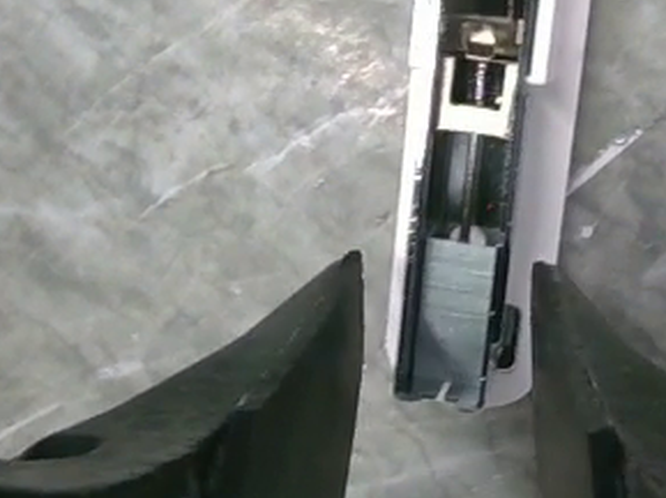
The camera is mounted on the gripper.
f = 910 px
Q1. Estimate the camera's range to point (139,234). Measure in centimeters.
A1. 19.5 cm

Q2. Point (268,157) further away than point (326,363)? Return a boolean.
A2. true

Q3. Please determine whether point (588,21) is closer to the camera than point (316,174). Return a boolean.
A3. true

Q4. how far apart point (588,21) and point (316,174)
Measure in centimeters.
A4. 5.9 cm

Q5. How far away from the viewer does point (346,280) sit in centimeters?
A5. 13.9 cm

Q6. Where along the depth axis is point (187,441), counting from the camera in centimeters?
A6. 8.1 cm

